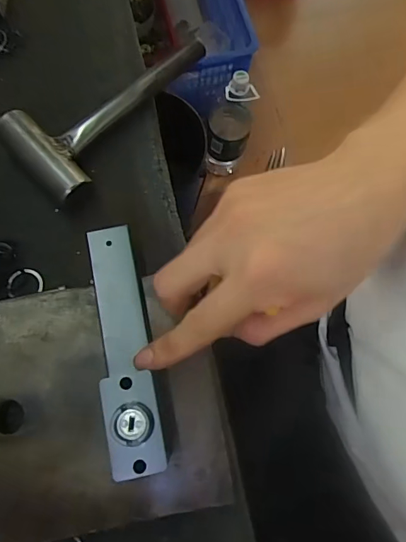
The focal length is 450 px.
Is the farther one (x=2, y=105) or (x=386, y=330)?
(x=2, y=105)

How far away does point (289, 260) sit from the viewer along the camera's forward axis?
220 millimetres

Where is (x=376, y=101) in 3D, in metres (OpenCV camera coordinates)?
(0.477, -0.464, 1.233)

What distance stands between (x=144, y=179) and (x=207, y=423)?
0.181 meters

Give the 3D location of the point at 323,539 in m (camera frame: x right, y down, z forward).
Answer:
(0.104, 0.231, 0.391)

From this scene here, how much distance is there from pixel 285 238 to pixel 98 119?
18.7 centimetres

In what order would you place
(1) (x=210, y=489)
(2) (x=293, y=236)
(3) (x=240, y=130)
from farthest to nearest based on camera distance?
(3) (x=240, y=130), (1) (x=210, y=489), (2) (x=293, y=236)

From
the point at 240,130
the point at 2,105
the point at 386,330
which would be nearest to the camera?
the point at 386,330

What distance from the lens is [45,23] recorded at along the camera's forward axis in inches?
14.81

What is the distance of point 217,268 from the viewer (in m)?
0.239

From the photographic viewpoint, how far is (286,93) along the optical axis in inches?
46.87

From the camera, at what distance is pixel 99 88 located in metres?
0.362

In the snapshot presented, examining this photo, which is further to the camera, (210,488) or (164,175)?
(164,175)

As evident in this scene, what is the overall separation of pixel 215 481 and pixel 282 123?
105.8 centimetres

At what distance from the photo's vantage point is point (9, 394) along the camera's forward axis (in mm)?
282

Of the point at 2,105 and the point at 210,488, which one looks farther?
the point at 2,105

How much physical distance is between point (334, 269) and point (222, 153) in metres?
0.887

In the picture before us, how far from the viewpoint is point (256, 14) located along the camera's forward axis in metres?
1.304

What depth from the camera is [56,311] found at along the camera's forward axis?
0.296 meters

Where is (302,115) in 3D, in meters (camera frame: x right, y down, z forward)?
(0.264, -0.414, 1.190)

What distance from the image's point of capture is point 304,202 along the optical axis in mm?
229

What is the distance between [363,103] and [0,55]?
1.090 metres

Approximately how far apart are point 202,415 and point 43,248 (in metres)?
0.165
